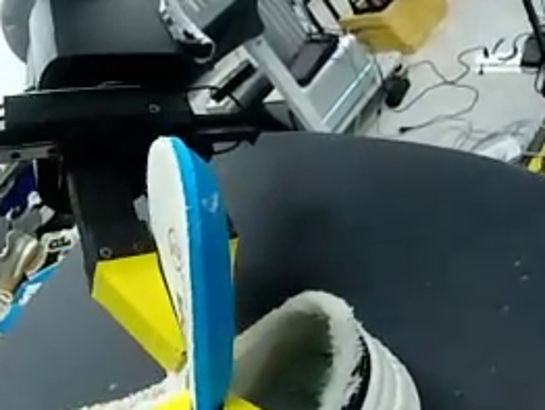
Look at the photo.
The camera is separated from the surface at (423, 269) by 7.8 inches.
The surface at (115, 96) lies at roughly 6.5 inches from the camera.
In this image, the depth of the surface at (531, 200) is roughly 7.2 inches.
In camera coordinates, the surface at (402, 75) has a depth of 72.2 inches.
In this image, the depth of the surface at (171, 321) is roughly 5.0 inches.
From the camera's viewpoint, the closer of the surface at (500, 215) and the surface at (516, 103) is the surface at (500, 215).
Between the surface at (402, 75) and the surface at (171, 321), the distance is 75.2 inches.
